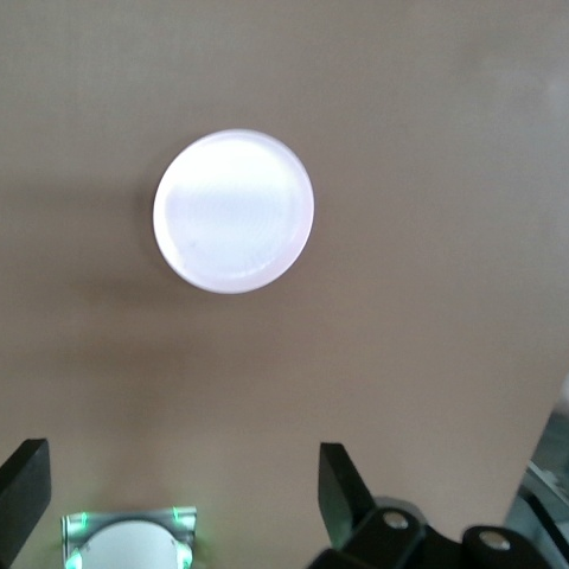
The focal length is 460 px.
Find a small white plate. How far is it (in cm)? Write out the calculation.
Location: (232, 210)
Edge pixels: (196, 284), (270, 137)
Span in pixels = sqrt((270 - 196)**2 + (284 - 137)**2) = 165 px
True span ~ 18.7 cm
Distance = focal length * true span / span in pixels = 460 * 18.7 / 165 = 52.1 cm
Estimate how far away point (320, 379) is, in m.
0.65
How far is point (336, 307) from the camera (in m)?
0.61
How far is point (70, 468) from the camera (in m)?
0.63
